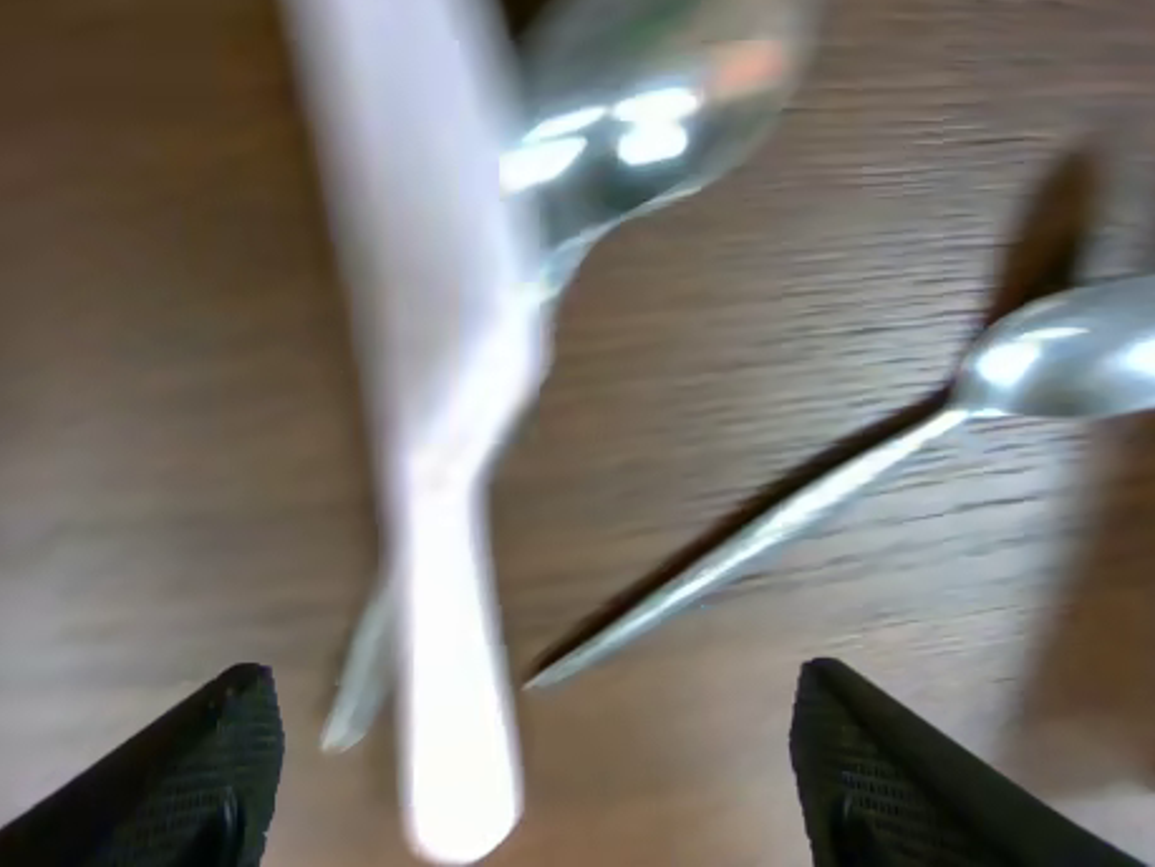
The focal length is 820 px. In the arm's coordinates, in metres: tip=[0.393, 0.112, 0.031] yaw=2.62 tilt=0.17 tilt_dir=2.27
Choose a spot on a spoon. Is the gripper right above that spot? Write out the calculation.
Spoon: at (1131, 346)
Going straight down, the gripper lands at: (495, 502)
Gap right in the image ≈ 0.092 m
Gap up in the image ≈ 0.029 m
Image right, in the arm's axes = (cos(yaw), sin(yaw)) = (cos(2.62), sin(2.62)) = (-0.867, 0.498)
Image up, in the arm's axes = (-sin(yaw), cos(yaw)) = (-0.498, -0.867)
Move = gap right × image right + gap up × image up = 0.092 × (-0.867, 0.498) + 0.029 × (-0.498, -0.867) = (-0.094, 0.021) m
Goal = tip + move = (0.393, 0.112) + (-0.094, 0.021) = (0.299, 0.133) m
Length of the move = √((-0.094)² + 0.021²) = 0.096 m
Lined up (within 0.02 m)? 0.096 ≥ 0.02, so no
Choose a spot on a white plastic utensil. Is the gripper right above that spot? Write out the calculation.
White plastic utensil: at (397, 39)
Going straight down, the gripper lands at: (495, 502)
Gap right in the image ≈ -0.010 m
Gap up in the image ≈ 0.068 m
Image right, in the arm's axes = (cos(yaw), sin(yaw)) = (cos(2.62), sin(2.62)) = (-0.867, 0.498)
Image up, in the arm's axes = (-sin(yaw), cos(yaw)) = (-0.498, -0.867)
Move = gap right × image right + gap up × image up = -0.010 × (-0.867, 0.498) + 0.068 × (-0.498, -0.867) = (-0.025, -0.064) m
Goal = tip + move = (0.393, 0.112) + (-0.025, -0.064) = (0.368, 0.048) m
Length of the move = √((-0.025)² + (-0.064)²) = 0.069 m
Lined up (within 0.02 m)? 0.069 ≥ 0.02, so no
